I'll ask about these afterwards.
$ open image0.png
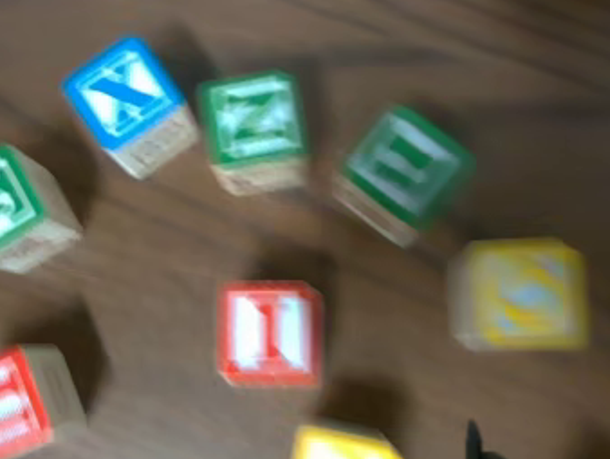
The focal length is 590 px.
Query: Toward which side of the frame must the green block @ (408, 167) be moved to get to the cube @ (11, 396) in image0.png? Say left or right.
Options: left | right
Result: left
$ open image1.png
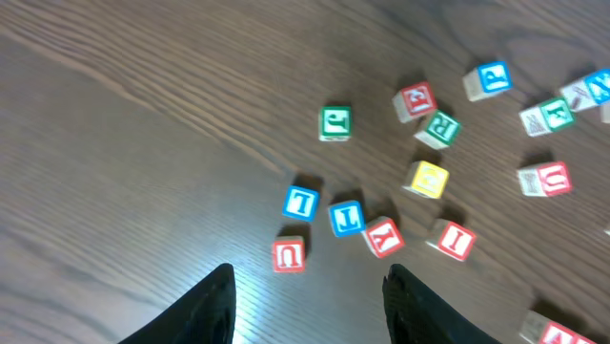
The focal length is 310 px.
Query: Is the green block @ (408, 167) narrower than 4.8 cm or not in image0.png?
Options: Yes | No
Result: Yes
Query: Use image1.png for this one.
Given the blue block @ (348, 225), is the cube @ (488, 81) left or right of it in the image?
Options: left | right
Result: right
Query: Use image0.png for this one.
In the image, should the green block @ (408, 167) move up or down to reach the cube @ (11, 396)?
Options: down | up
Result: down
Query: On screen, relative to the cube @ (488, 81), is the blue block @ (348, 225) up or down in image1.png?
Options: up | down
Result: down
